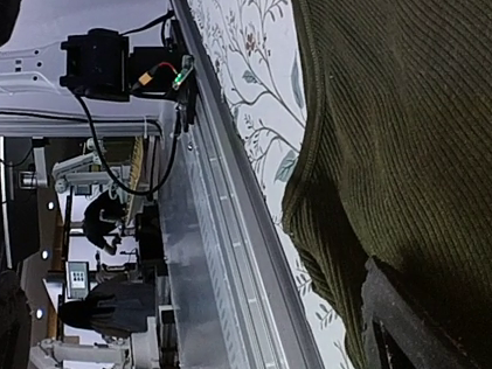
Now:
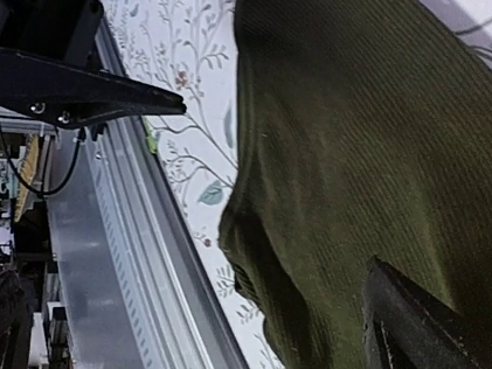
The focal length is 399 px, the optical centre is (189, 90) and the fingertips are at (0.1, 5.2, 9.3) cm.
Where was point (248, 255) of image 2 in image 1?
[319, 236]
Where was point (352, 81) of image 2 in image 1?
out of view
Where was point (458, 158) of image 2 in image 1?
out of view
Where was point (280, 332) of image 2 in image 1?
[357, 339]
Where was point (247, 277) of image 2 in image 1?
[318, 267]
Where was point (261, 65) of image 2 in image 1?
out of view
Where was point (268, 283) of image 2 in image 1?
[345, 273]
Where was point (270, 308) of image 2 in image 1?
[348, 309]
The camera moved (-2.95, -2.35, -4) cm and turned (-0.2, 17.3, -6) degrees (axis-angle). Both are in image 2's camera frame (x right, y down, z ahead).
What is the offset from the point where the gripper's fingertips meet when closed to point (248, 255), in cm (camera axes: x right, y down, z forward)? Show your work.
Same point in image 1: (319, 236)
Lens distortion: noticeable, but triangulation still works here
Corrected for the turn = (319, 236) rotated by (0.2, -17.3, 6) degrees = (179, 234)
Shift in x = 179 - 248 = -69 px
Pixels from centre = 179 - 189 = -10 px
Depth = (focal length * move right - pixels from centre * move ahead) / shift = (399 * (-2.95) - (-10) * (-4)) / (-69) = (-1177.05 - 40) / (-69) = -1217.05 / (-69) = 17.6 cm
Right of the camera ≈ 2.8 cm
Down from the camera ≈ 7.8 cm
From the fingertips = (right, down, depth) - fingertips = (2.8, 7.8, 17.6) - (0.1, 5.2, 9.3) = (2.7, 2.6, 8.3) cm
Between the fingers? no
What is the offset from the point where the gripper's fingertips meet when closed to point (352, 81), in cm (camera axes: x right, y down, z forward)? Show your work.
Same point in image 1: out of view, so can't triangulate
Depth ≈ 14.5 cm
Right of the camera ≈ 6.3 cm
Down from the camera ≈ -0.4 cm
From the fingertips = (right, down, depth) - fingertips = (6.3, -0.4, 14.5) - (0.1, 5.2, 9.3) = (6.2, -5.6, 5.2) cm
Between the fingers? no
